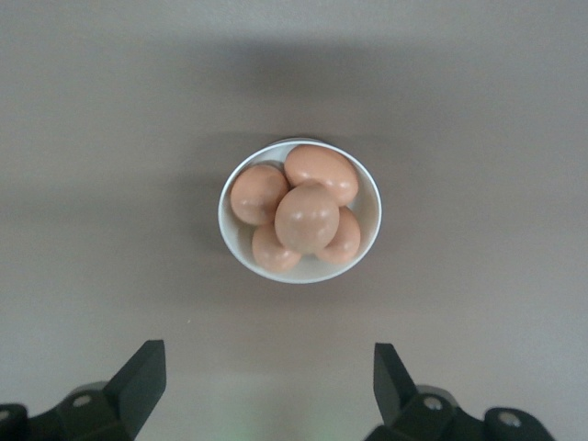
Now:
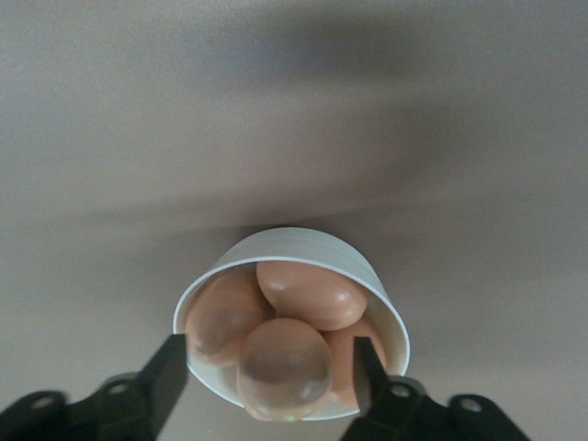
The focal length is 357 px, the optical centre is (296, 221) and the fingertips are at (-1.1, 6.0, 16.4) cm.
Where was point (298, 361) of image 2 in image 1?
[323, 215]
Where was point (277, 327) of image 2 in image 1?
[306, 190]
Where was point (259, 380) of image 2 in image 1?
[293, 228]
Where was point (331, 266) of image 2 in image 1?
[344, 155]
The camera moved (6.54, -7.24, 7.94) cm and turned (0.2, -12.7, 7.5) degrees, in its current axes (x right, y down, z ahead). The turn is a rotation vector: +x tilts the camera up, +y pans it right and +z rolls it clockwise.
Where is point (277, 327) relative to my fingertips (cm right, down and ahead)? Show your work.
Same point in image 1: (306, 190)
Lens distortion: small
Corrected for the turn = (306, 190) rotated by (-0.2, 12.7, -7.5) degrees = (383, 184)
Disparity in y = 184 - 327 = -143 px
Pixels from centre = 184 - 221 = -37 px
Depth = (focal length * move down - pixels from centre * move ahead) / disparity = (357 * (-7.24) - (-37) * 7.94) / (-143) = (-2584.68 - (-293.78)) / (-143) = -2290.9 / (-143) = 16.0 cm
Right of the camera = (x - centre x) * depth / focal length = (277 - 296) * 16.0 / 357 = -0.9 cm
Down from the camera = (y - centre y) * depth / focal length = (327 - 221) * 16.0 / 357 = 4.8 cm
From the fingertips = (right, down, depth) - fingertips = (-0.9, 4.8, 16.0) - (-1.1, 6.0, 16.4) = (0.2, -1.2, -0.4) cm
Between the fingers? maybe
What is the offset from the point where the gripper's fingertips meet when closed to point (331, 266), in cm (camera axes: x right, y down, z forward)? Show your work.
Same point in image 1: (344, 155)
Lens distortion: small
Corrected for the turn = (344, 155) rotated by (-0.2, 12.7, -7.5) degrees = (418, 141)
Disparity in y = 141 - 266 = -125 px
Pixels from centre = 141 - 221 = -80 px
Depth = (focal length * move down - pixels from centre * move ahead) / disparity = (357 * (-7.24) - (-80) * 7.94) / (-125) = (-2584.68 - (-635.2)) / (-125) = -1949.48 / (-125) = 15.6 cm
Right of the camera = (x - centre x) * depth / focal length = (331 - 296) * 15.6 / 357 = 1.5 cm
Down from the camera = (y - centre y) * depth / focal length = (266 - 221) * 15.6 / 357 = 2.0 cm
From the fingertips = (right, down, depth) - fingertips = (1.5, 2.0, 15.6) - (-1.1, 6.0, 16.4) = (2.6, -4.0, -0.8) cm
Between the fingers? no
